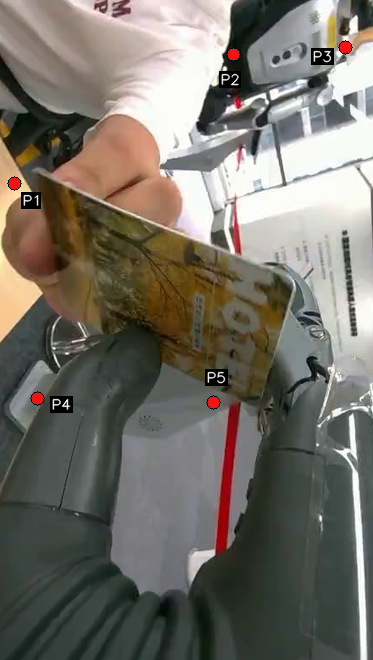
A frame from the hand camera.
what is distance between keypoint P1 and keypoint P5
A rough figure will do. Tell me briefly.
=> Roughly 0.9m in a straight line.
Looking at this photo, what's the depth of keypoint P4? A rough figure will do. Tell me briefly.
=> Maybe 1.5m.
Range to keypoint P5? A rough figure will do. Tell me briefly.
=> Around 1.2m.
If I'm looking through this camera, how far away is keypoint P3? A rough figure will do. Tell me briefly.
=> 1.4m from the camera.
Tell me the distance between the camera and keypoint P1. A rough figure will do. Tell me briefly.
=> Estimated at 0.5m.
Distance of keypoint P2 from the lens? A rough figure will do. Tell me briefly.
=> Approximately 1.5m.
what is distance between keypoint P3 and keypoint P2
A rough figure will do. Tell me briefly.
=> About 0.4m, straight-line.
